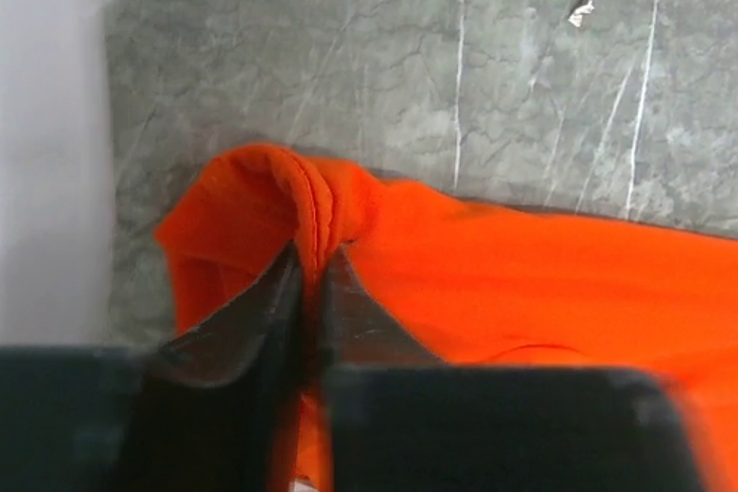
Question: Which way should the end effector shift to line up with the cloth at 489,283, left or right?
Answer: right

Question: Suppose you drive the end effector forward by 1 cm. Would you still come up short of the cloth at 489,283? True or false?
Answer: true

